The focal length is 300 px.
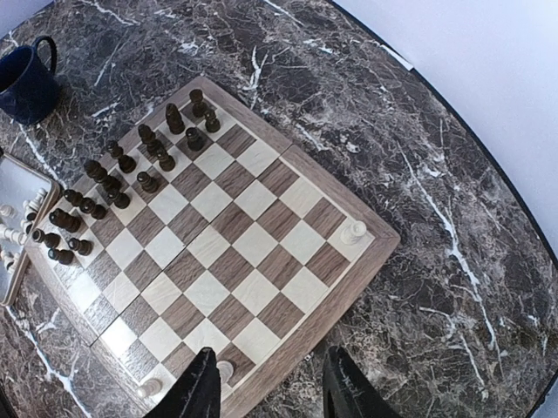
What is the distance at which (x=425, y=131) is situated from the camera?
0.341 m

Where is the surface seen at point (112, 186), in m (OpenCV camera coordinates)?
(-0.156, -0.022, 0.266)

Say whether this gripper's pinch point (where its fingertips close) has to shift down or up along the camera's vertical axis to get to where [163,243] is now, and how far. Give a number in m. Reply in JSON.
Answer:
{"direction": "up", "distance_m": 0.021}

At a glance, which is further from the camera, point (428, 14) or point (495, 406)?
point (428, 14)

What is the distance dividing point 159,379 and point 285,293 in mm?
139

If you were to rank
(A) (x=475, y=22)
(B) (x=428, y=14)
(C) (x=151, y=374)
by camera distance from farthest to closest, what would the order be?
1. (B) (x=428, y=14)
2. (A) (x=475, y=22)
3. (C) (x=151, y=374)

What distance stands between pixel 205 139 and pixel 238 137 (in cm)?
3.4

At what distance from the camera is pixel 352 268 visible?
0.258 m

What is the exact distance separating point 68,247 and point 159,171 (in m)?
0.126

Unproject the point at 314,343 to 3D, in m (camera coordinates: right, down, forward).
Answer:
(0.037, 0.115, 0.238)

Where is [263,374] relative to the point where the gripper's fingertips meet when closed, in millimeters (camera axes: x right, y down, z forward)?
(-6, 89, 135)

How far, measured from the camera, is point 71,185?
0.987 ft

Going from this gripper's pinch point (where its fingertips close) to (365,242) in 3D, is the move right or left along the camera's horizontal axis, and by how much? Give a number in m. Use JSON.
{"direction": "right", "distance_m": 0.087}

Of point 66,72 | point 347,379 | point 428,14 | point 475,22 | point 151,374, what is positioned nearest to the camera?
point 347,379

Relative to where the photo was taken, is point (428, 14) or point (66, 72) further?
point (66, 72)

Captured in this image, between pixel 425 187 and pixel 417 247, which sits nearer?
pixel 417 247

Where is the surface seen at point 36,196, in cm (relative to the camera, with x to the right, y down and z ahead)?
(-28.4, -1.6, 28.5)

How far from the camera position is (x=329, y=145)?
12.88 inches

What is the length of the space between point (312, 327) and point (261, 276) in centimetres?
6.4

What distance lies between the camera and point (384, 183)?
31.7cm

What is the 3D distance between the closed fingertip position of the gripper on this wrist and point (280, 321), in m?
0.157

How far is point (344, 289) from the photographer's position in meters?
0.253

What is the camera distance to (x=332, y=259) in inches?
10.27

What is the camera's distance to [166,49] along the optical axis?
14.33 inches

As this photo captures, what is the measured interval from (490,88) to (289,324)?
1.257 ft

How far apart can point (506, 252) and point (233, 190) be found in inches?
13.70

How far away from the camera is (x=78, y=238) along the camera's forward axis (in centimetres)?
25.9
